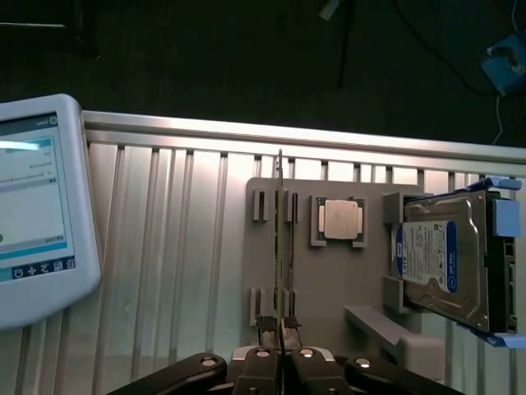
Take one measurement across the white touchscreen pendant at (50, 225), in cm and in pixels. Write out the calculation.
True size: about 22.3 cm
Opposite edges: (50, 95), (50, 315)
Size in the image = 315 - 95 = 220 px
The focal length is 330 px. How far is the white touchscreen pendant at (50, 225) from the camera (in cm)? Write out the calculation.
Depth = focal length * true size / size in the image = 330 * 22.3 / 220 = 33.5 cm
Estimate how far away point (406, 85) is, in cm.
129.3
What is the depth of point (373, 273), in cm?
36.8
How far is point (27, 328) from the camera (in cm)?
34.7
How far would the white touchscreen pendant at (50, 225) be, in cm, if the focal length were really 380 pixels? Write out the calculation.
Depth = focal length * true size / size in the image = 380 * 22.3 / 220 = 38.5 cm
